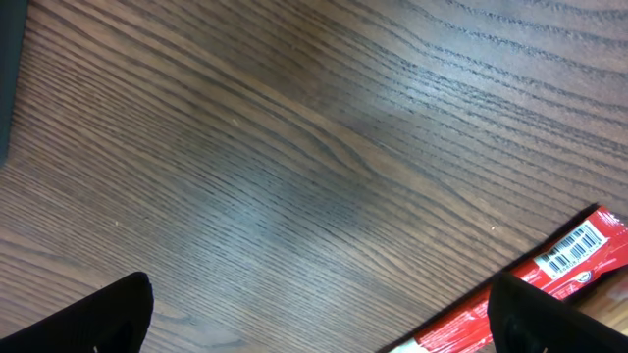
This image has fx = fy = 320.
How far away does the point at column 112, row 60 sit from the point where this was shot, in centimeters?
15.7 centimeters
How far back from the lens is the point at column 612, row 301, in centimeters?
16.4 centimeters
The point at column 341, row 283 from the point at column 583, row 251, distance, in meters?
0.129 meters
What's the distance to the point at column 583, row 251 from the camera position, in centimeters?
16.4 centimeters
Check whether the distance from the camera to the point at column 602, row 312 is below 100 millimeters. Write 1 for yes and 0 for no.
0
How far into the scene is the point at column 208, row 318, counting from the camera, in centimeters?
21.3 centimeters
